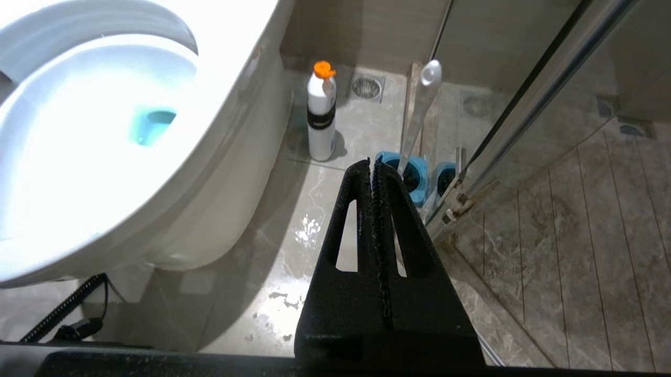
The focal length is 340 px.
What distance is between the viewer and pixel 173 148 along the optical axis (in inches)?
14.57

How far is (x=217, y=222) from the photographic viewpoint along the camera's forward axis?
636mm

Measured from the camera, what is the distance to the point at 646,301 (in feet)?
2.307

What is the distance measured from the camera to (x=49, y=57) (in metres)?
0.496

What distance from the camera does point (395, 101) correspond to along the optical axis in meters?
0.954

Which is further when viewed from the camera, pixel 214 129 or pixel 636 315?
pixel 636 315

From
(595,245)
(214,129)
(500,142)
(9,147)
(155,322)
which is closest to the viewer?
(500,142)

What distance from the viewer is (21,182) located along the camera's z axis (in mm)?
449

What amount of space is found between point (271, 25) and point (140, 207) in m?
0.311

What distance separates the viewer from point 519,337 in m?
0.659

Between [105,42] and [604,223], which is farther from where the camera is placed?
[604,223]

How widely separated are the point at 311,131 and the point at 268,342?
44.4 centimetres

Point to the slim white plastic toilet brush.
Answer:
(419, 112)

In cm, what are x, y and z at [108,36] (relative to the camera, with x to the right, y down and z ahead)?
(-36.3, -24.2, 52.6)

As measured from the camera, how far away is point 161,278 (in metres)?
0.705

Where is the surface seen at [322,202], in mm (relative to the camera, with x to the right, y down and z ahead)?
(-36, 32, 792)

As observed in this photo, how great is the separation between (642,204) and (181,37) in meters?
1.074

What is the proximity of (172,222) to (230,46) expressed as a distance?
0.245 m
